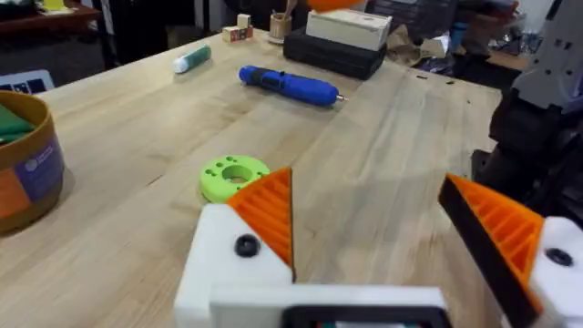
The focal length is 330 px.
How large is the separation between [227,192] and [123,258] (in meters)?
0.124

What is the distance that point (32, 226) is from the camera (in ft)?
1.119

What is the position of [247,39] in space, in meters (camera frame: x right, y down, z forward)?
(-0.119, -0.367, 0.953)

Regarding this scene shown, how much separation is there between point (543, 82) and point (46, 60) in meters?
3.436

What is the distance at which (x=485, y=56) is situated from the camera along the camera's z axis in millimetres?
1703

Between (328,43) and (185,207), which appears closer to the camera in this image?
(185,207)

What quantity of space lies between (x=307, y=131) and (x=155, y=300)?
35.9 centimetres

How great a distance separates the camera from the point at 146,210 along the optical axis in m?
0.377

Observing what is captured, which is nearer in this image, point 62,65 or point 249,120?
point 249,120

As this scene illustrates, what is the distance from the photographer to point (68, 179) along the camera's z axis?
40.4 centimetres

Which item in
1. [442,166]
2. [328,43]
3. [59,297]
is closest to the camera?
[59,297]

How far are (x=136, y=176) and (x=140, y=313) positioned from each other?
0.634 ft

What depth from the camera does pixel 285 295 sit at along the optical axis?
10.1 cm

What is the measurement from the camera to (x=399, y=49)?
4.941 feet

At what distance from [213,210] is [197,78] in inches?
23.71

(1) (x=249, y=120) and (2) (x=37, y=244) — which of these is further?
(1) (x=249, y=120)

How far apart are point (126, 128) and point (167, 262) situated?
0.274 m

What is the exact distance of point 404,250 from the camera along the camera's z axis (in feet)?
1.230

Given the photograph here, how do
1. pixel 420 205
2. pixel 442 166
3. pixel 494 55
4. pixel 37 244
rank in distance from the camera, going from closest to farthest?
pixel 37 244
pixel 420 205
pixel 442 166
pixel 494 55

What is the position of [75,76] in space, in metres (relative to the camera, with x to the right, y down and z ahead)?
(-1.682, -0.719, 2.609)

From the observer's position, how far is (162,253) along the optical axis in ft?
1.091

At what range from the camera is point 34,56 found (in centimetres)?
283.4

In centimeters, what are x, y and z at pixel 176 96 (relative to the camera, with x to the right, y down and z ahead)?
(-21.0, -13.3, 61.8)
